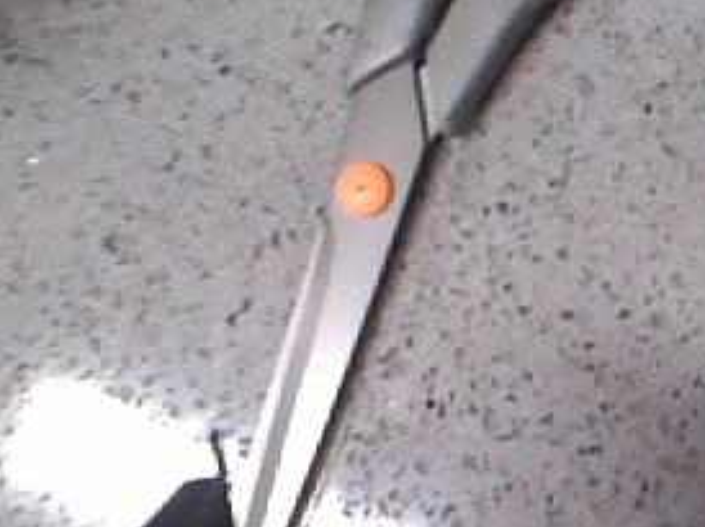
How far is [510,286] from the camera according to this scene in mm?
220

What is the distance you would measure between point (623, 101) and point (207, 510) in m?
0.14

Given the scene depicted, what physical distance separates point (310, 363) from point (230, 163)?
4.2cm

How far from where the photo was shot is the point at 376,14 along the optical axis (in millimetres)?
224

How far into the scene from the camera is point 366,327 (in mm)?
226

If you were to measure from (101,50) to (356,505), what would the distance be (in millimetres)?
100

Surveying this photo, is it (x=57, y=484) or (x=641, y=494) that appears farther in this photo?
(x=57, y=484)

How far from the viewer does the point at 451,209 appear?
22.5cm

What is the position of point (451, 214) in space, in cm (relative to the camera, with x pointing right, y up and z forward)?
(1.8, 0.9, 22.5)

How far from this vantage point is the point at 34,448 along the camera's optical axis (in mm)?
242

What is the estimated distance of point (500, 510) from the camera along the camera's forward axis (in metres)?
0.21

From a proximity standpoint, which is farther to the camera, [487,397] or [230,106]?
[230,106]

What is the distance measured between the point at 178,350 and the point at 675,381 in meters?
0.09

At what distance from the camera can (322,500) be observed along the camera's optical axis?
8.85 inches

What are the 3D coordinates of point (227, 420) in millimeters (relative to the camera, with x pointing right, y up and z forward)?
(-22, -28, 231)

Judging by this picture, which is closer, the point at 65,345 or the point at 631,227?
the point at 631,227

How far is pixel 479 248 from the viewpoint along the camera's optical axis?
22.3 cm

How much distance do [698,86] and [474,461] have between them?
76 mm

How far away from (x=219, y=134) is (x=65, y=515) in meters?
0.07

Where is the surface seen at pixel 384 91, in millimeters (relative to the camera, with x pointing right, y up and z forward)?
(6, 31, 224)

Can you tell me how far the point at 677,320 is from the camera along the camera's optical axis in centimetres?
21.1
